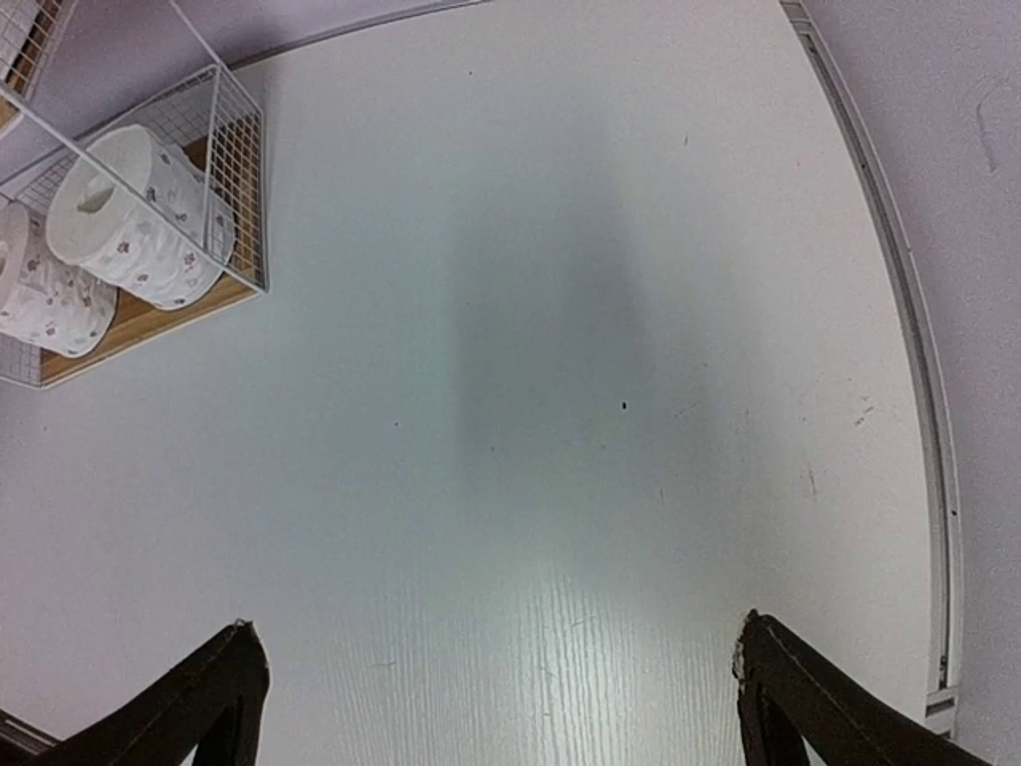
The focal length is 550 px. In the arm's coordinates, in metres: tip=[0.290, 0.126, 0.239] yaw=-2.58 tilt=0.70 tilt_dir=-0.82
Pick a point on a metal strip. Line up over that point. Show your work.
Metal strip: at (902, 304)
Going straight down, the gripper lands at: (561, 553)
Offset right in the image ~ 0.263 m
Offset up in the image ~ 0.155 m
Image right, in the arm's axes = (cos(yaw), sin(yaw)) = (cos(-2.58), sin(-2.58)) = (-0.846, -0.533)
Image up, in the arm's axes = (-sin(yaw), cos(yaw)) = (0.533, -0.846)
Move = offset right * image right + offset up * image up = 0.263 * (-0.846, -0.533) + 0.155 * (0.533, -0.846) = (-0.140, -0.271) m
Goal = tip + move = (0.290, 0.126) + (-0.140, -0.271) = (0.150, -0.145) m
Length of the move = sqrt((-0.140)**2 + (-0.271)**2) = 0.305 m
Lined up before the move (within 0.02 m)? 0.305 >= 0.02, so no
